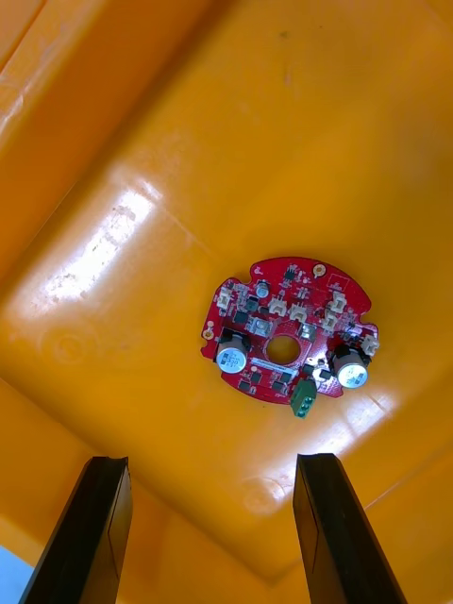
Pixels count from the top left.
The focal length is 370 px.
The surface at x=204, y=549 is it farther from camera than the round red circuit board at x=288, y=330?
yes

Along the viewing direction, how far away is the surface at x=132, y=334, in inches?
8.5 in

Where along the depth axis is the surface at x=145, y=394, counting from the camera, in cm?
22.7 cm

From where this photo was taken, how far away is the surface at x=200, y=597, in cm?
21.9 cm

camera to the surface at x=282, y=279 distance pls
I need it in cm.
18.9 cm

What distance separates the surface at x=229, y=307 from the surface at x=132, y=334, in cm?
6.1 cm

